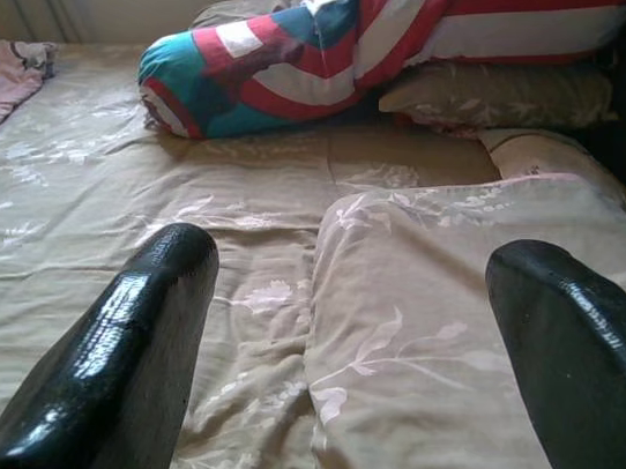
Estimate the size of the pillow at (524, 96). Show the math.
Real size ≈ 40.0 cm
Edges: (382, 96), (610, 96)
Size in the image = 610 − 382 = 228 px
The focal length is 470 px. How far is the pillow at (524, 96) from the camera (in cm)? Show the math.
Distance from the camera = focal length × real size / size in the image = 470 × 40.0 / 228 = 82.5 cm
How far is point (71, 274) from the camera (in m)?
0.619
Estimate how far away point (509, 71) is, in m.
0.804
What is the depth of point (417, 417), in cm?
34.9
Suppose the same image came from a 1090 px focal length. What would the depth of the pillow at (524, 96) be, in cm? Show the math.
Distance from the camera = focal length × real size / size in the image = 1090 × 40.0 / 228 = 191.2 cm
